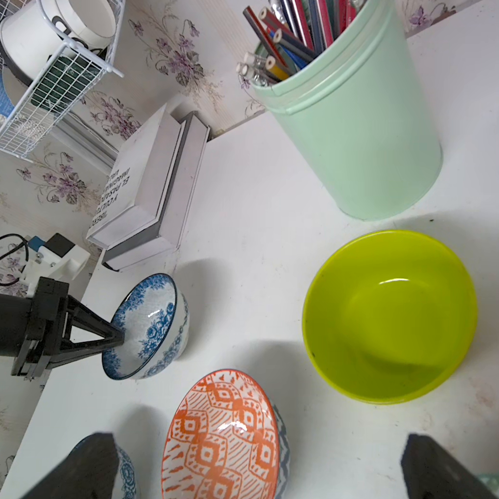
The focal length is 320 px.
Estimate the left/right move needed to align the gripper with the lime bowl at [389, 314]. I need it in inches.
Roughly 4.1 inches to the right for the lime bowl at [389, 314].
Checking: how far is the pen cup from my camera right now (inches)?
I'd say 8.6 inches.
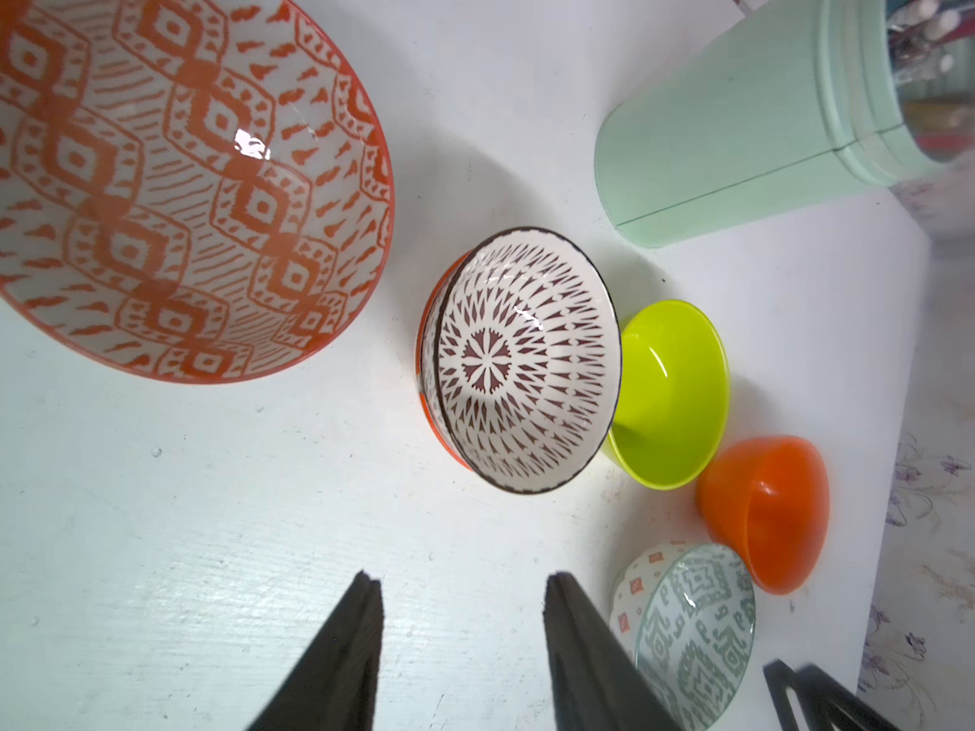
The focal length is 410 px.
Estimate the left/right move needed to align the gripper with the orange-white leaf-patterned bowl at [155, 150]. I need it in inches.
Roughly 4.5 inches to the left for the orange-white leaf-patterned bowl at [155, 150].
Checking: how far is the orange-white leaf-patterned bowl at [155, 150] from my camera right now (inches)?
I'd say 5.9 inches.
